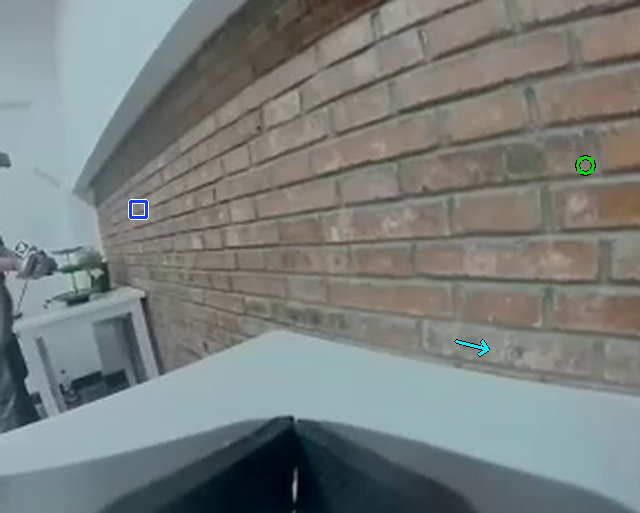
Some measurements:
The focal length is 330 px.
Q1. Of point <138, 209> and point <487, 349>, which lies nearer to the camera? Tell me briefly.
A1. It looks like point <487, 349> is nearer.

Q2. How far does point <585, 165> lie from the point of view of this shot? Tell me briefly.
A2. It's 31 centimetres away.

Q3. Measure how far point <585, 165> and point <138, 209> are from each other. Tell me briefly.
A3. Straight line: 144 centimetres.

